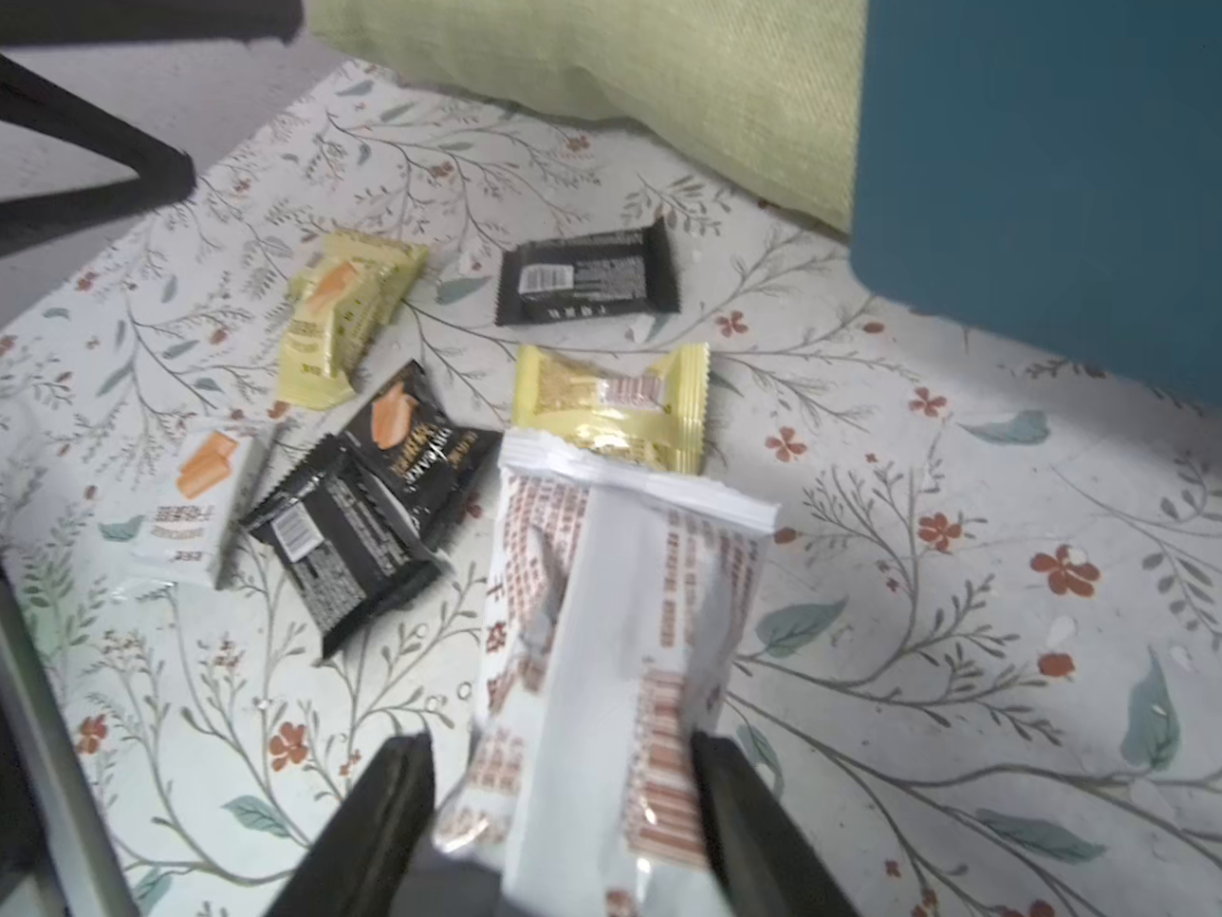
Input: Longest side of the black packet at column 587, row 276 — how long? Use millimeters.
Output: 84 mm
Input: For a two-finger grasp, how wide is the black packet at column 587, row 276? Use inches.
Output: 1.6 in
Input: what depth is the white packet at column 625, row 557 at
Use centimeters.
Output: 10.1 cm
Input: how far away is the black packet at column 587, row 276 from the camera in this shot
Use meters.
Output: 0.307 m
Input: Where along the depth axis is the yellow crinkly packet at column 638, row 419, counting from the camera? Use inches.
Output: 9.5 in
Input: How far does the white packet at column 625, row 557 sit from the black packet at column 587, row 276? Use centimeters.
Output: 22.3 cm
